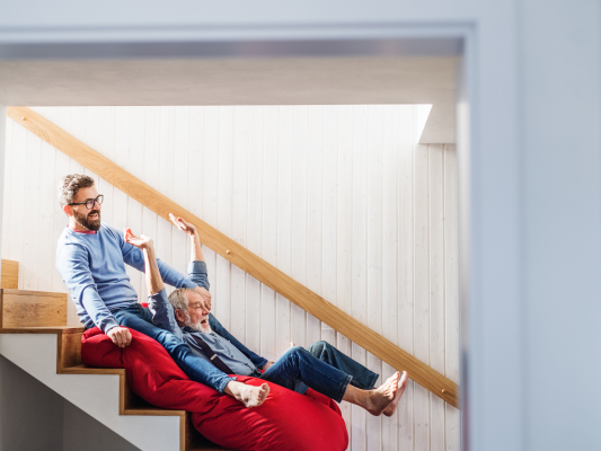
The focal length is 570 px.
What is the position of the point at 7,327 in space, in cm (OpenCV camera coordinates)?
(-140, 49, 271)

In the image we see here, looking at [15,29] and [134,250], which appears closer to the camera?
[15,29]

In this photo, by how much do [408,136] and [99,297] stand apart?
2.12 metres

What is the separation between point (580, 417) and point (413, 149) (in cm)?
259

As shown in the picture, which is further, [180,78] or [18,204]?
[18,204]

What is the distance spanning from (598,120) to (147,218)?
2.88 m

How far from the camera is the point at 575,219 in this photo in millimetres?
1284

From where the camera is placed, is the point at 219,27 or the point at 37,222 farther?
the point at 37,222

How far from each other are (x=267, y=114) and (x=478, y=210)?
104 inches

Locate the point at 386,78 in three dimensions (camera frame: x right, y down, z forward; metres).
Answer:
(0.33, -0.57, 2.23)

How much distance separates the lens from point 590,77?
1.31 metres

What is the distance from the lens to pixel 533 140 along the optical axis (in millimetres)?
1303

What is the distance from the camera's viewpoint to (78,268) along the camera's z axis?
288 centimetres

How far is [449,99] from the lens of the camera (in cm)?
258

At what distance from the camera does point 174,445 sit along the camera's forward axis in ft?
8.75

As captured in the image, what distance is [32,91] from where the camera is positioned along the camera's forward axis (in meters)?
2.37

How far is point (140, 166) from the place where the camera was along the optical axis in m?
3.71

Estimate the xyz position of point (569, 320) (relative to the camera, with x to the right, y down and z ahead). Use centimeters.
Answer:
(59, 21, 127)

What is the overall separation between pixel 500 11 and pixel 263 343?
8.86ft

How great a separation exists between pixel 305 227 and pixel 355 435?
4.36ft

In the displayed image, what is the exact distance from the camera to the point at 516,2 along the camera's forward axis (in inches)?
51.9

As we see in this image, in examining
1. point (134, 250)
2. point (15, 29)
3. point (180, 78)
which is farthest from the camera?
point (134, 250)

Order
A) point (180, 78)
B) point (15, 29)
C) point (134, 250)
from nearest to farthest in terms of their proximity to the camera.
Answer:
point (15, 29) < point (180, 78) < point (134, 250)
